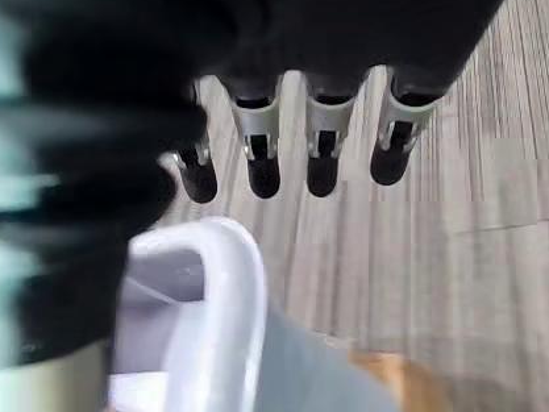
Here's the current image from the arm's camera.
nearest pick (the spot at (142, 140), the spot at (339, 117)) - The spot at (142, 140)
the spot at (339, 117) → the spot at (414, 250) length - 552 mm
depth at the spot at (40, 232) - 60 mm
